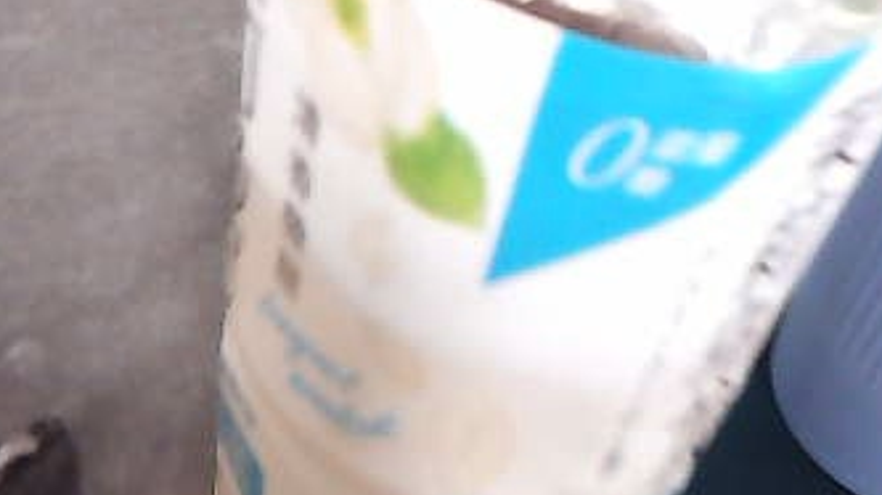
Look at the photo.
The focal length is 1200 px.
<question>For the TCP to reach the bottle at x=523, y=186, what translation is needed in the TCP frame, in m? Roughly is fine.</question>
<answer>left: 0.00, up: 0.03 and back: 0.01</answer>
